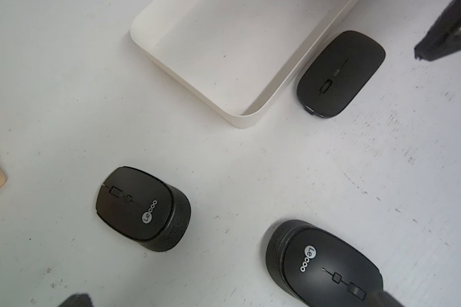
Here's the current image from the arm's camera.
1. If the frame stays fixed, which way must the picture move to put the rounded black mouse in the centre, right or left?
left
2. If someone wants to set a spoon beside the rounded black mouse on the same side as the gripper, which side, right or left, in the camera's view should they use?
left
